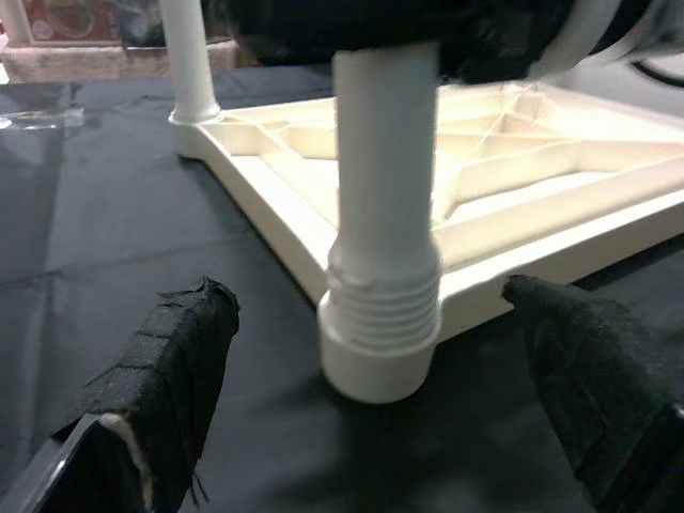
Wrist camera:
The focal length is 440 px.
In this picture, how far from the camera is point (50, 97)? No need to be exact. ~63 cm
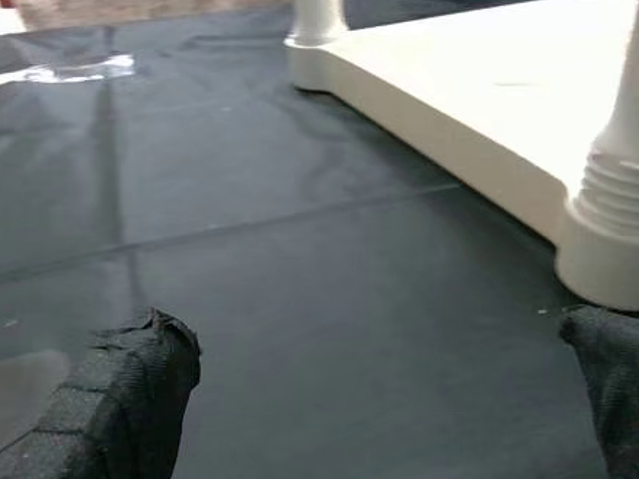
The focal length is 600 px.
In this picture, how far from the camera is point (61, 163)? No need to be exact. ~42 cm
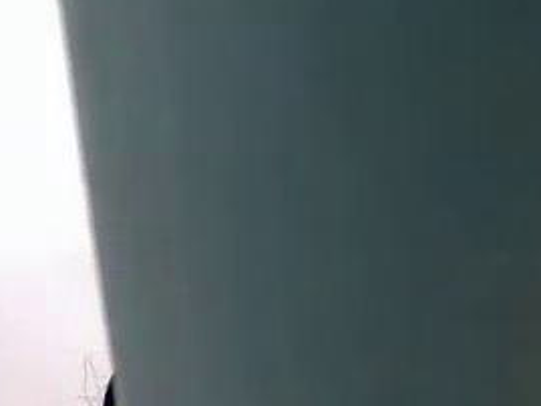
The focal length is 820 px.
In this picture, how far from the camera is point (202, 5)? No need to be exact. ~4 cm
